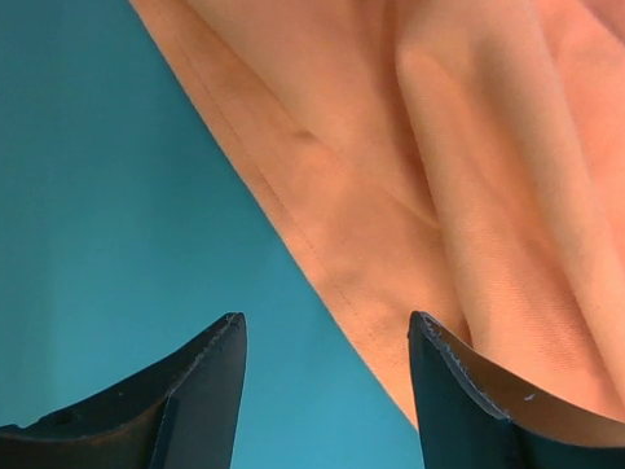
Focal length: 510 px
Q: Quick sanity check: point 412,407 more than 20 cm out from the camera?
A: Yep
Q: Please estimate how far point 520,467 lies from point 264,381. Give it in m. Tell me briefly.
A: distance from point 520,467 to point 264,381 is roughly 0.187 m
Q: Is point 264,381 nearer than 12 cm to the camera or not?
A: Nope
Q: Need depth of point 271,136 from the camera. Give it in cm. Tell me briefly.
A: The range from the camera to point 271,136 is 21.9 cm.
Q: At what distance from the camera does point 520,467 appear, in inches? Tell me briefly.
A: Along the camera's viewing axis, point 520,467 is 2.4 in out.
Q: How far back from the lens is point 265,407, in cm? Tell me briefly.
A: The range from the camera to point 265,407 is 23.8 cm.
